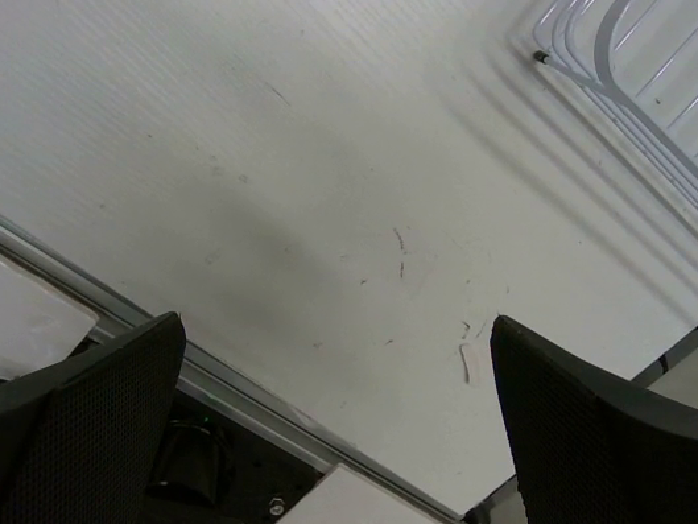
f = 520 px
Does the surface at (147, 379) or the surface at (300, 218) sit farther from the camera?
Answer:
The surface at (300, 218) is deeper.
So how much further back is the surface at (635, 368) than the surface at (104, 42), then? Roughly is fine.
Answer:
Just about 14 centimetres.
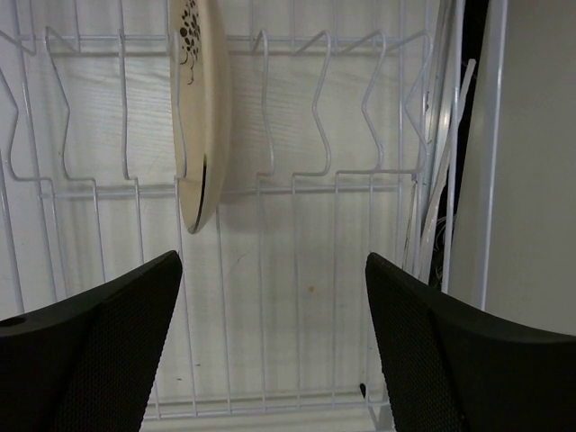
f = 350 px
Does the surface at (339, 322) or the surface at (144, 276) sit farther from the camera?
Answer:
The surface at (339, 322) is deeper.
So how much further back is the surface at (8, 292) than the surface at (459, 337), then? Roughly is fine.
Answer:
Just about 23 centimetres.
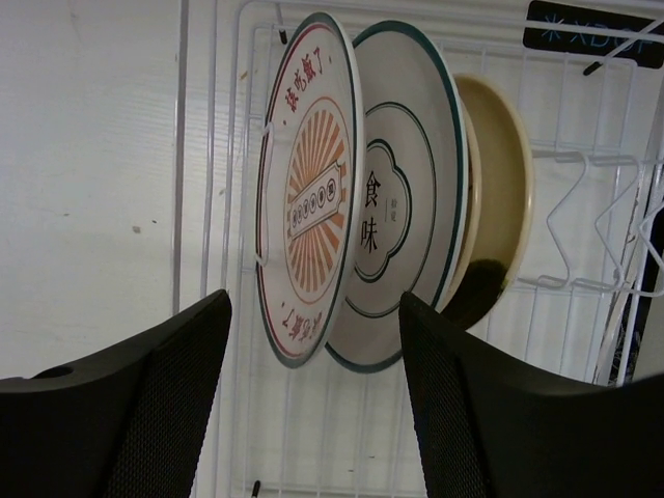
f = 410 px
Does the surface at (572, 365) or the surface at (459, 329) sit farther from the camera?
Answer:
The surface at (572, 365) is deeper.
